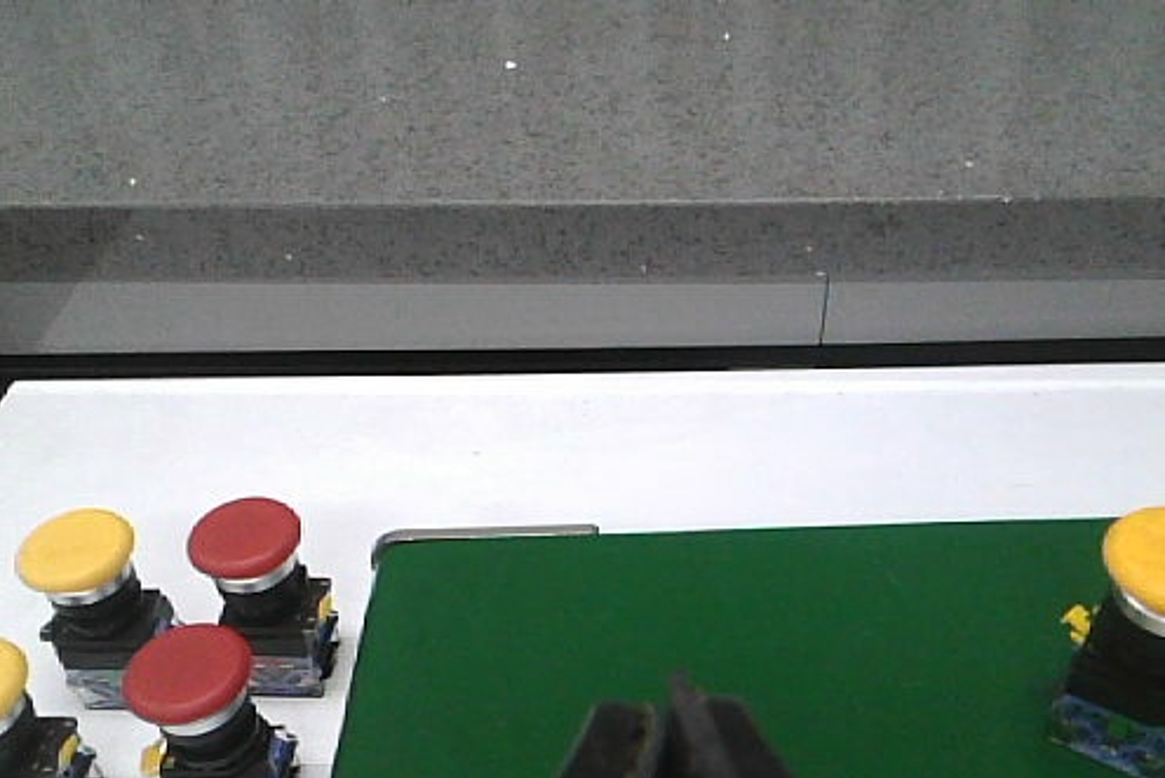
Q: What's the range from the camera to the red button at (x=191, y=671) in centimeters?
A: roughly 35.5 cm
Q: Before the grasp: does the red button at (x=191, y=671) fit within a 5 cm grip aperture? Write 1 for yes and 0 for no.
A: 1
